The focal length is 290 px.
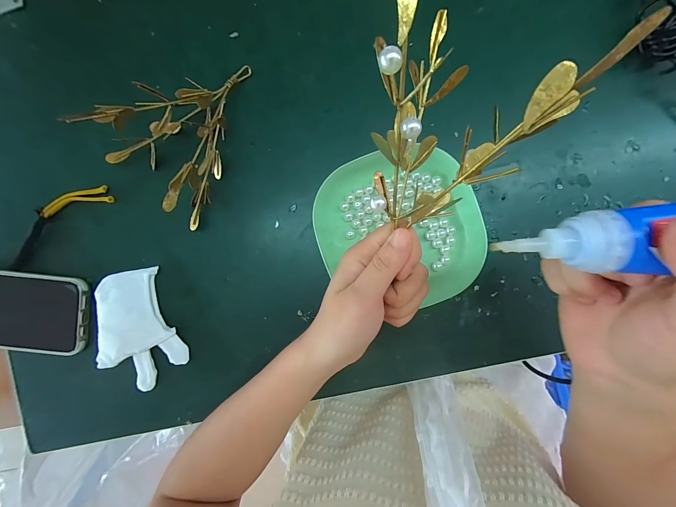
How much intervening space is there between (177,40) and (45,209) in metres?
0.224

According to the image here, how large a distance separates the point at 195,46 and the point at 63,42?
0.155m

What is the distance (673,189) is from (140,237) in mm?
524

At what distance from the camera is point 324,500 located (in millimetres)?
203

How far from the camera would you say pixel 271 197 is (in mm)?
297

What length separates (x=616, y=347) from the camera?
0.160 m

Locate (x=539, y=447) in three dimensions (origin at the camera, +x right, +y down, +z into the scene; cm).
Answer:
(21.5, 20.7, 30.6)

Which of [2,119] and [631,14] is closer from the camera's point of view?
[631,14]

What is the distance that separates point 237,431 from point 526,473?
0.230m

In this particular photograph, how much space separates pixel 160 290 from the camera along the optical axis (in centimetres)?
30.3

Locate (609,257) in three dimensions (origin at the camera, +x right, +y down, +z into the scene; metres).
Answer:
(0.119, 0.002, 0.126)

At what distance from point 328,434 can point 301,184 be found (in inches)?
9.65

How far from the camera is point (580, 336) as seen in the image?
0.604ft

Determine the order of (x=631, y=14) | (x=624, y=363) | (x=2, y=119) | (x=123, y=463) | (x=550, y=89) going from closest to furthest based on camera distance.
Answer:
(x=550, y=89), (x=624, y=363), (x=631, y=14), (x=2, y=119), (x=123, y=463)

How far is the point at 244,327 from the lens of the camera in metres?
0.293

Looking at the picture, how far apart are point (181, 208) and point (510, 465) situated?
0.368m

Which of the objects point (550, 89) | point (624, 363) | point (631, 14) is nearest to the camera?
point (550, 89)

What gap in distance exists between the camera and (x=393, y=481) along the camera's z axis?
0.216m

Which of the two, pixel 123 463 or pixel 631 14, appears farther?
pixel 123 463

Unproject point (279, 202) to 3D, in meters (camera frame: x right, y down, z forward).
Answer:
(-0.060, -0.053, 0.297)

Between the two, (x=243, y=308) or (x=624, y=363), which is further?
(x=243, y=308)

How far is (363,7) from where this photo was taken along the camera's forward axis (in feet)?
0.919

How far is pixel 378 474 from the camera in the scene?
21.8 centimetres
